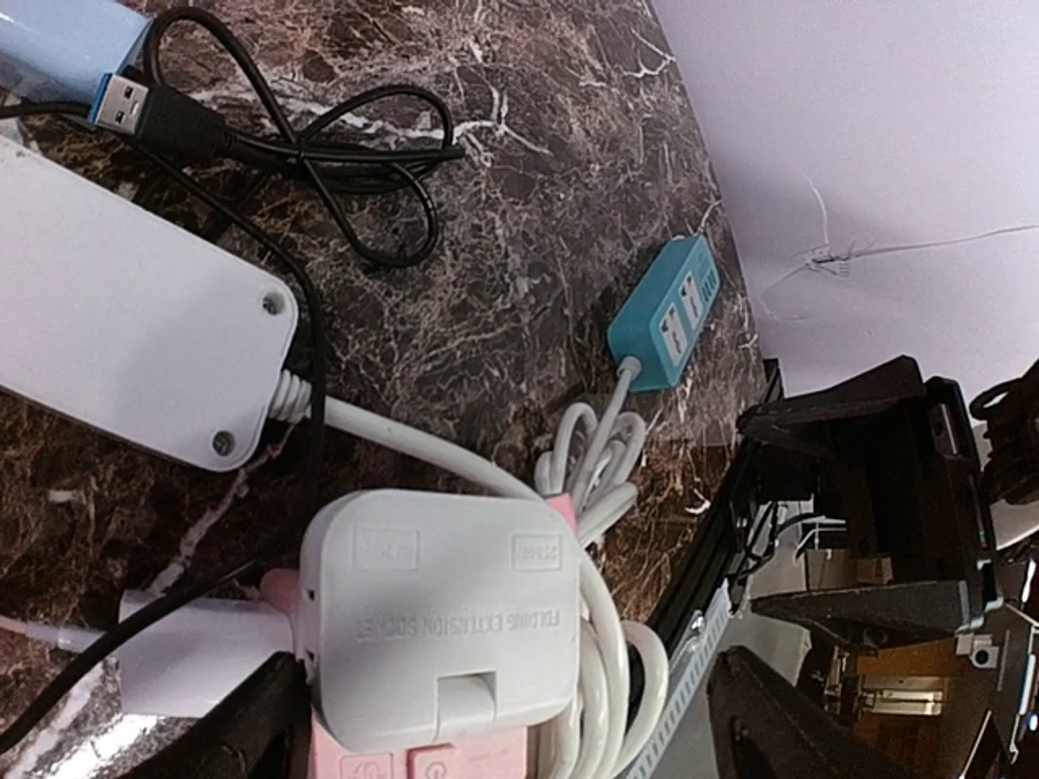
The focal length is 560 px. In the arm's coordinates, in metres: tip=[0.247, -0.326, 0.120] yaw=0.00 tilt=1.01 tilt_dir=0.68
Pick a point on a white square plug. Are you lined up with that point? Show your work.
White square plug: pixel (447, 627)
Spot straight below the gripper: (444, 665)
Offset right in the picture ≈ 0.002 m
Offset up in the picture ≈ 0.008 m
Picture right, in the arm's axes = (cos(yaw), sin(yaw)) = (cos(0.00), sin(0.00)) = (1.000, 0.000)
Picture up, in the arm's axes = (-sin(yaw), cos(yaw)) = (0.000, 1.000)
Move = offset right × picture right + offset up × picture up = 0.002 × (1.000, 0.000) + 0.008 × (0.000, 1.000) = (0.002, 0.008) m
New position = tip + move = (0.247, -0.326) + (0.002, 0.008) = (0.249, -0.318) m
Distance to move = √(0.002² + 0.008²) = 0.008 m
Lined up (within 0.02 m)? 0.008 < 0.02, so yes
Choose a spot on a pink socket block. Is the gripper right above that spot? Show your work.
Pink socket block: pixel (426, 758)
Spot straight below the gripper: (444, 665)
Offset right in the picture ≈ 0.004 m
Offset up in the picture ≈ -0.029 m
Picture right, in the arm's axes = (cos(yaw), sin(yaw)) = (cos(0.00), sin(0.00)) = (1.000, 0.000)
Picture up, in the arm's axes = (-sin(yaw), cos(yaw)) = (0.000, 1.000)
Move = offset right × picture right + offset up × picture up = 0.004 × (1.000, 0.000) + (-0.029) × (0.000, 1.000) = (0.004, -0.029) m
New position = tip + move = (0.247, -0.326) + (0.004, -0.029) = (0.251, -0.355) m
Distance to move = √(0.004² + (-0.029)²) = 0.029 m
Lined up (within 0.02 m)? 0.029 ≥ 0.02, so no
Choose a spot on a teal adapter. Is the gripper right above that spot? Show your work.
Teal adapter: pixel (666, 309)
Spot straight below the gripper: (444, 665)
Offset right in the picture ≈ 0.245 m
Offset up in the picture ≈ 0.141 m
Picture right, in the arm's axes = (cos(yaw), sin(yaw)) = (cos(0.00), sin(0.00)) = (1.000, 0.000)
Picture up, in the arm's axes = (-sin(yaw), cos(yaw)) = (0.000, 1.000)
Move = offset right × picture right + offset up × picture up = 0.245 × (1.000, 0.000) + 0.141 × (0.000, 1.000) = (0.245, 0.141) m
New position = tip + move = (0.247, -0.326) + (0.245, 0.141) = (0.492, -0.185) m
Distance to move = √(0.245² + 0.141²) = 0.283 m
Lined up (within 0.02 m)? 0.283 ≥ 0.02, so no
